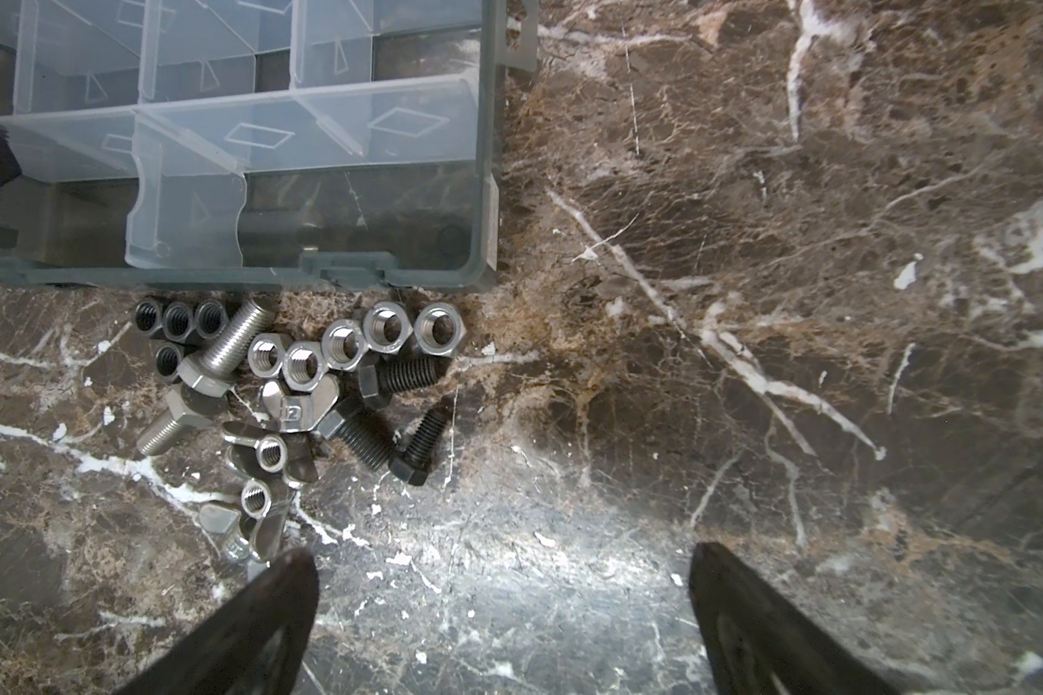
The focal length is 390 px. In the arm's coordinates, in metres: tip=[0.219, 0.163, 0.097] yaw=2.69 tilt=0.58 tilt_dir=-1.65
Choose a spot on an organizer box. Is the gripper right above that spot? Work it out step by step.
Organizer box: pixel (487, 179)
Going straight down, the gripper lands at: (546, 473)
Gap right in the picture ~ -0.014 m
Gap up in the picture ~ 0.110 m
Picture right, in the arm's axes = (cos(yaw), sin(yaw)) = (cos(2.69), sin(2.69)) = (-0.900, 0.436)
Picture up, in the arm's axes = (-sin(yaw), cos(yaw)) = (-0.436, -0.900)
Move = gap right * picture right + gap up * picture up = -0.014 * (-0.900, 0.436) + 0.110 * (-0.436, -0.900) = (-0.035, -0.105) m
Target = tip + move = (0.219, 0.163) + (-0.035, -0.105) = (0.184, 0.058) m
Length of the move = sqrt((-0.035)**2 + (-0.105)**2) = 0.111 m
Lined up (within 0.02 m)? 0.111 >= 0.02, so no
